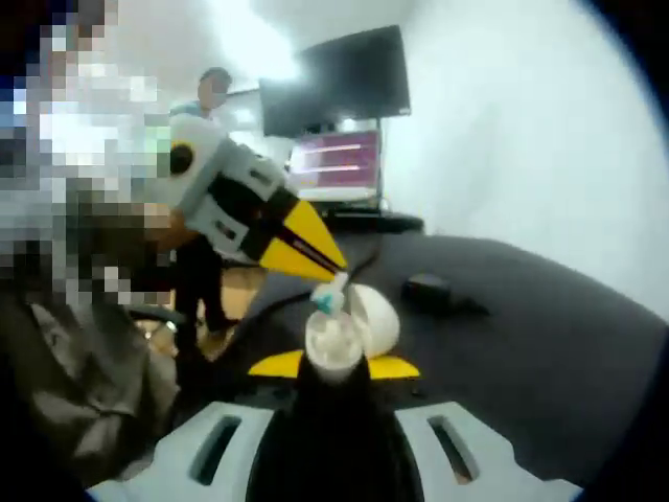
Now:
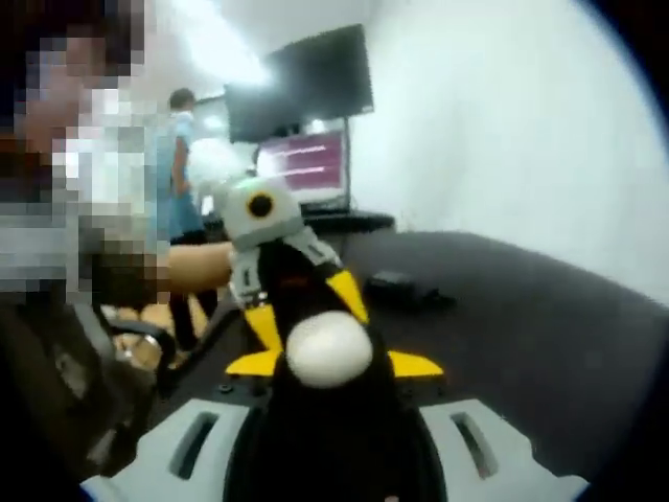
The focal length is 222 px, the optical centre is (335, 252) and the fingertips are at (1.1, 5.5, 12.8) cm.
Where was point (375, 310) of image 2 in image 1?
[411, 313]
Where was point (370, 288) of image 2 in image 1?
[407, 291]
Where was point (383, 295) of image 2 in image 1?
[418, 299]
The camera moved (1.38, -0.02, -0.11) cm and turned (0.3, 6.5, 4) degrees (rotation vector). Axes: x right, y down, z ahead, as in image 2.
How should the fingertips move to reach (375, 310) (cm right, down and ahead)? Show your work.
In image 1: (411, 313)
Lens distortion: too large to triangulate
Depth: about 21.0 cm
Right of the camera: about 4.0 cm
Down from the camera: about 5.7 cm
From the fingertips = (right, down, depth) - fingertips = (4.0, 5.7, 21.0) - (1.1, 5.5, 12.8) = (2.9, 0.2, 8.2) cm
Between the fingers? no
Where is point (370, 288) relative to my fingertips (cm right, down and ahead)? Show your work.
In image 1: (407, 291)
Lens distortion: too large to triangulate
Depth: about 24.0 cm
Right of the camera = (x - centre x) * depth / focal length = (370 - 335) * 24.0 / 222 = 3.8 cm
Down from the camera = (y - centre y) * depth / focal length = (288 - 252) * 24.0 / 222 = 3.9 cm
From the fingertips = (right, down, depth) - fingertips = (3.8, 3.9, 24.0) - (1.1, 5.5, 12.8) = (2.7, -1.6, 11.2) cm
Between the fingers? no
